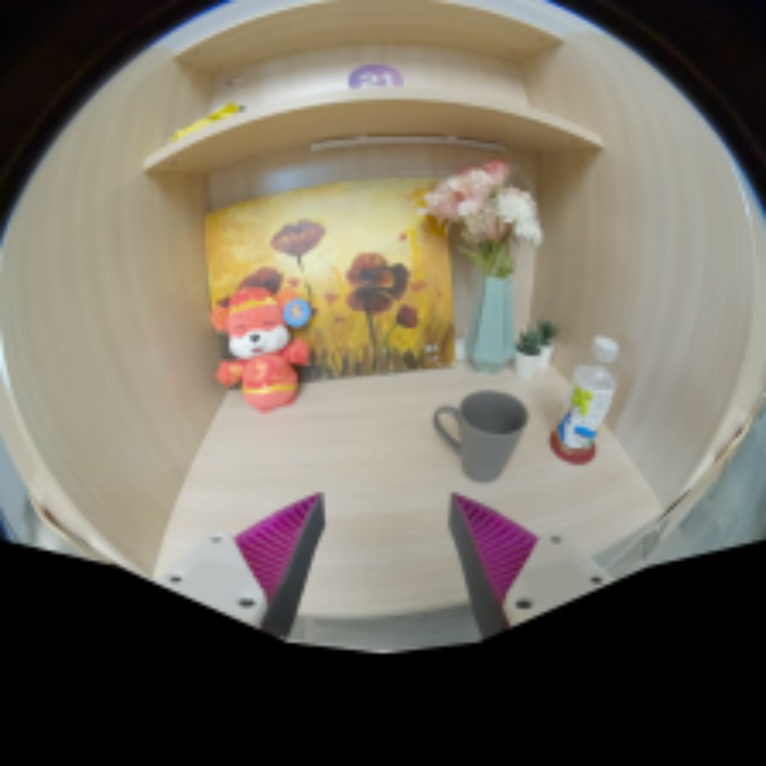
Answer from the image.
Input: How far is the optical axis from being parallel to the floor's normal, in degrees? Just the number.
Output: 57
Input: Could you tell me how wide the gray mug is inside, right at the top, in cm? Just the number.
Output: 8.2
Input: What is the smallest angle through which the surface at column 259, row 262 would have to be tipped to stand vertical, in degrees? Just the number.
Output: 13
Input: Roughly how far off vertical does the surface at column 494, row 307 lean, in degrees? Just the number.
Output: 8
